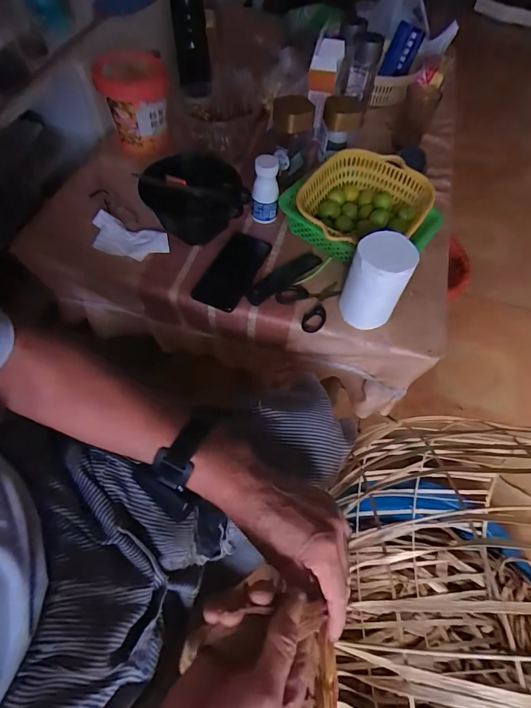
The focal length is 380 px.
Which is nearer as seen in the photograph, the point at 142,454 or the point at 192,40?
the point at 142,454

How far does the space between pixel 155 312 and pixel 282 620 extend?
51.9cm

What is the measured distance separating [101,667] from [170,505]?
5.64 inches

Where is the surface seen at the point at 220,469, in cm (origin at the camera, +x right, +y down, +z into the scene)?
(-4.1, 10.6, 34.7)

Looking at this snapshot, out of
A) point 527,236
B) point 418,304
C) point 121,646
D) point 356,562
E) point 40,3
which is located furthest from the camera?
point 527,236

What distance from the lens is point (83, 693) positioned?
324 mm

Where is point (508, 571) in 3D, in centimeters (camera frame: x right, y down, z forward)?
(45.4, 40.6, 69.4)

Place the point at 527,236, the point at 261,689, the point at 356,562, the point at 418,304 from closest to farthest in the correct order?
1. the point at 261,689
2. the point at 418,304
3. the point at 356,562
4. the point at 527,236

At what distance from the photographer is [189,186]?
2.004 ft

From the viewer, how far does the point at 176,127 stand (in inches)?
29.23

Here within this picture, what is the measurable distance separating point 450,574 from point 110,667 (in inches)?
26.37

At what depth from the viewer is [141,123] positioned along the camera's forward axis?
29.24 inches

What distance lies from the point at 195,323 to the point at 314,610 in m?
0.468

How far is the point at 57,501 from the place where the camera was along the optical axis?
383 mm

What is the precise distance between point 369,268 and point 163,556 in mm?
431

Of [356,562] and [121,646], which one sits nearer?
[121,646]

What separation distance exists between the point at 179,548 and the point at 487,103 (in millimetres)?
1554

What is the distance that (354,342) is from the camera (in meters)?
0.584

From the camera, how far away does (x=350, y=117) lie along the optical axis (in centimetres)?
65.5

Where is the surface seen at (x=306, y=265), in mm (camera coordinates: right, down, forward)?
(68, -148, 631)

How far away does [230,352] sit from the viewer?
741 mm

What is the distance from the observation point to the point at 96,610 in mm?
346

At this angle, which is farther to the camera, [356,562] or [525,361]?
[525,361]
